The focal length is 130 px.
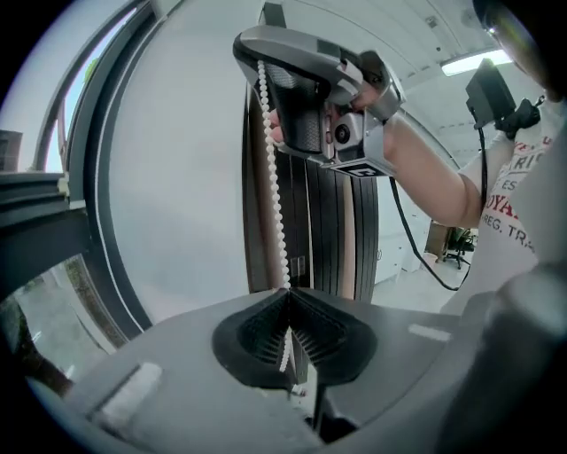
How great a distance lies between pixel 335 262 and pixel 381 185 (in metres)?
1.633

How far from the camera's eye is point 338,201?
41.0 centimetres

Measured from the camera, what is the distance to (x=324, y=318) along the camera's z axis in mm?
66

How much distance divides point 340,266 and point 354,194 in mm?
265

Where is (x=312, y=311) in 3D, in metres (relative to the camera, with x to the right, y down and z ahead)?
(0.017, 0.055, 0.075)

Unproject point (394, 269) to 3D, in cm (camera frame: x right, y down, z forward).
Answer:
(142.2, 58.2, 139.3)

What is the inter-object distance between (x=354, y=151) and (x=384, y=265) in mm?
1650

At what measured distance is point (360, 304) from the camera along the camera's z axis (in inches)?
2.70

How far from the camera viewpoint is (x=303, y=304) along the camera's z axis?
83mm

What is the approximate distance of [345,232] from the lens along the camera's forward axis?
441mm

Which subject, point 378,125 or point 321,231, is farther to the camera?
point 321,231

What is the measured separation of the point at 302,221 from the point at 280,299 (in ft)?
0.640

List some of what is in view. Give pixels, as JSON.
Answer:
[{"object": "bead chain", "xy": [272, 160]}]

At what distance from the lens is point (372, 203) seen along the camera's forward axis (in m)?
0.446

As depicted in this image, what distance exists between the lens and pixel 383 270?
1.286m

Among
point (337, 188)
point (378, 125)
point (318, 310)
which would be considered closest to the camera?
point (318, 310)

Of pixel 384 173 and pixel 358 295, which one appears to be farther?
pixel 358 295

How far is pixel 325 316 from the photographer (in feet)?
0.214
